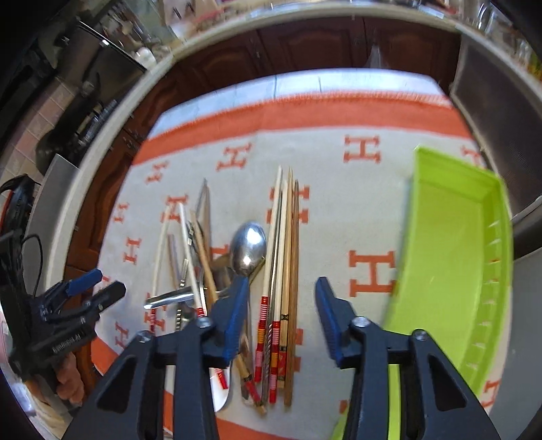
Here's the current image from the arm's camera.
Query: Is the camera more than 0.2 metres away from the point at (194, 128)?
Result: Yes
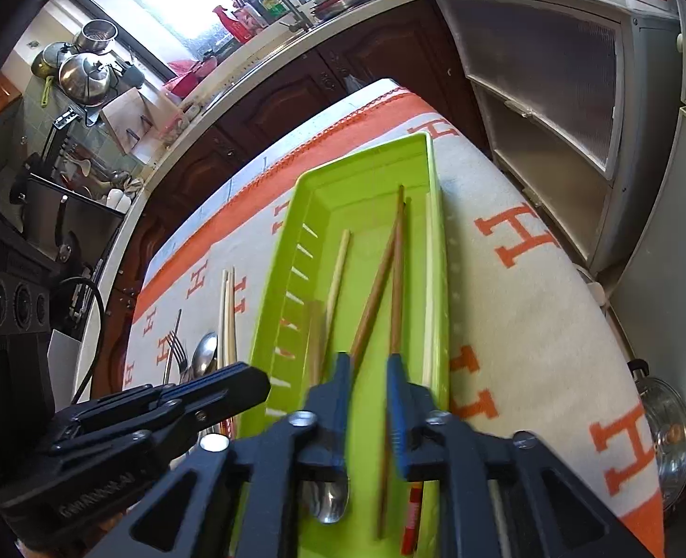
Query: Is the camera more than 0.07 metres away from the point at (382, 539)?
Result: Yes
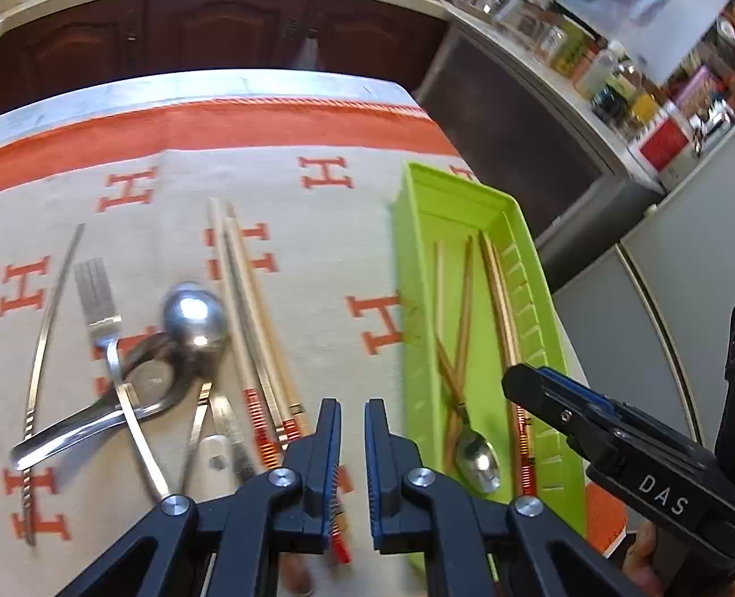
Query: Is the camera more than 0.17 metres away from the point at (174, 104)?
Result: Yes
